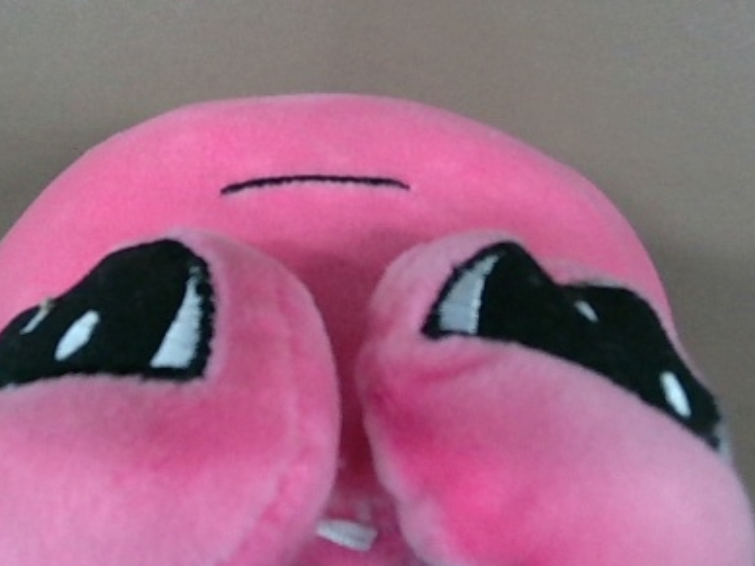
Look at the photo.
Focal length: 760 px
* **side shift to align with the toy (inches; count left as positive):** -0.3
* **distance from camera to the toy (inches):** 5.0
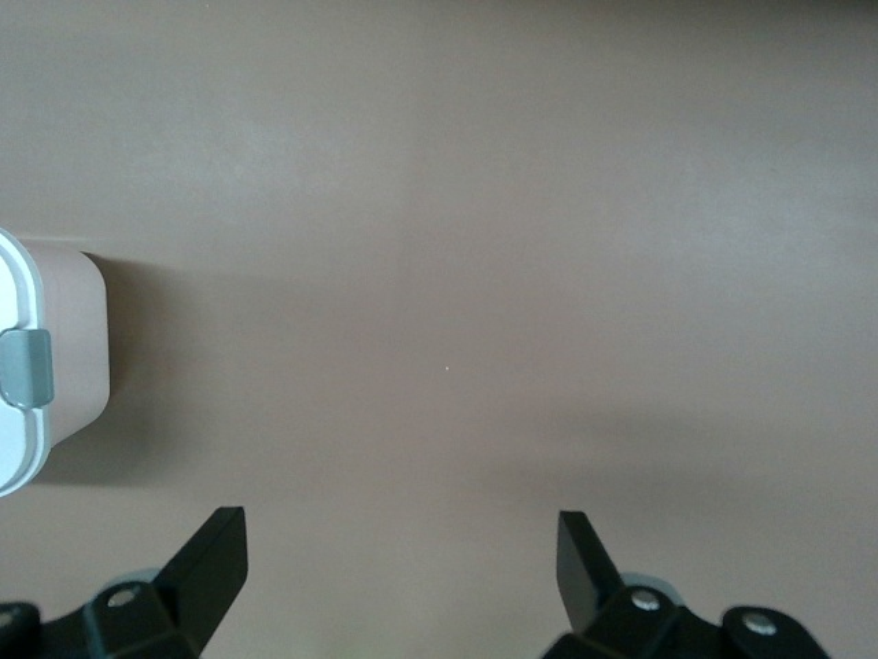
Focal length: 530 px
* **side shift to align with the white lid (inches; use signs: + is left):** +12.4
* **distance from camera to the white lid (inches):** 16.2
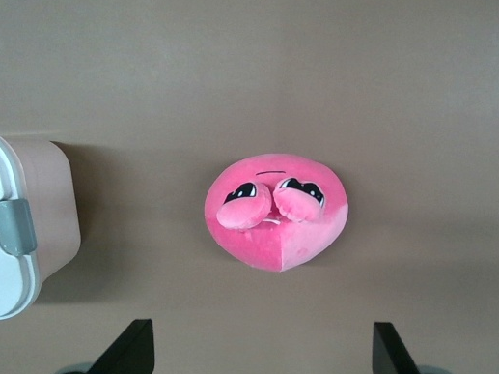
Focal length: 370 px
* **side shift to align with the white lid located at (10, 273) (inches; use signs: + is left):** +12.4
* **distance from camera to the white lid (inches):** 16.9
